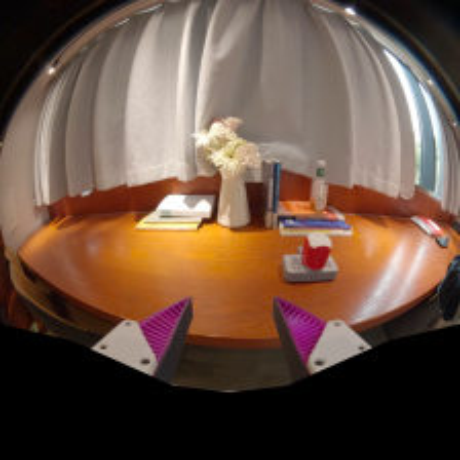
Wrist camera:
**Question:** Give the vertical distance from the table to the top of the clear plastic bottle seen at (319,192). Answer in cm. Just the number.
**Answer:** 24

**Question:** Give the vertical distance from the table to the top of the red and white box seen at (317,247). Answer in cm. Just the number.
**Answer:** 11

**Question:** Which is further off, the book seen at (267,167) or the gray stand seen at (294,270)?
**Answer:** book

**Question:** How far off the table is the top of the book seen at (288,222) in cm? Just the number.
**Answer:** 3

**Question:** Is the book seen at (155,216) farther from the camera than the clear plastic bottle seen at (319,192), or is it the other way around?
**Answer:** book

